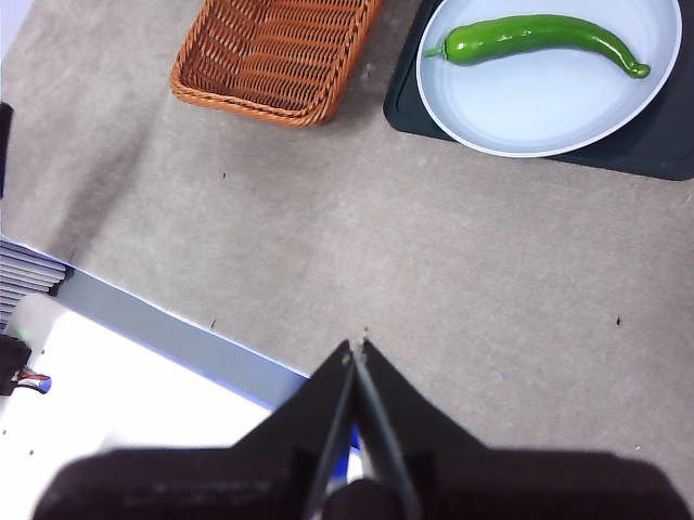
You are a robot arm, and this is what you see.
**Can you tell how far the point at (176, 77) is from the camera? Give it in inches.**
19.3

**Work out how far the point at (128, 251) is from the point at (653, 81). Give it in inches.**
20.3

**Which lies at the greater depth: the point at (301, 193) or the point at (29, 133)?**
point at (29, 133)

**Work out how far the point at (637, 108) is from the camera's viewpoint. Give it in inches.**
14.0

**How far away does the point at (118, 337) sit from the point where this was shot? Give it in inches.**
20.5

